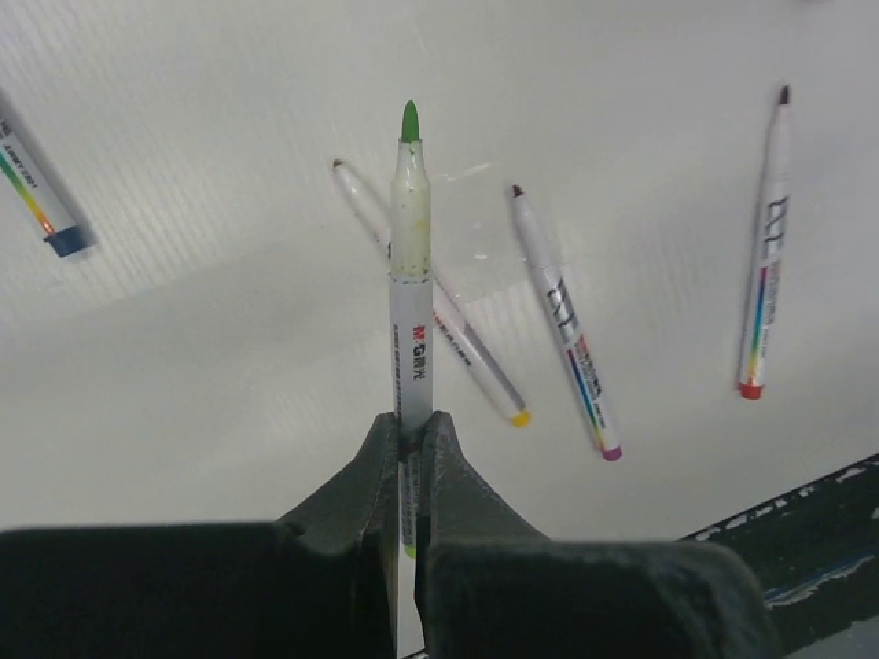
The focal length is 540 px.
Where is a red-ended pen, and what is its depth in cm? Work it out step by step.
Pixel: (762, 261)
Edge pixels: (749, 399), (787, 84)
Apparent size = sqrt((787 - 749)**2 + (399 - 84)**2) = 317 px
Actual size ~ 13.6 cm
Depth = focal length * actual size / apparent size = 540 * 13.6 / 317 = 23.2 cm
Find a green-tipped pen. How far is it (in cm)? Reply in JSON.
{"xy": [409, 275], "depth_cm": 11.5}
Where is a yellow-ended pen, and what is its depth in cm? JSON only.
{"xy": [453, 343], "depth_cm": 21.8}
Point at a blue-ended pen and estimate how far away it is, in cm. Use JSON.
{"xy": [35, 192], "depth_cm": 16.6}
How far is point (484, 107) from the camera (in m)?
0.19
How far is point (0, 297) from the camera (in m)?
0.18
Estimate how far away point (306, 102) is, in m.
0.18
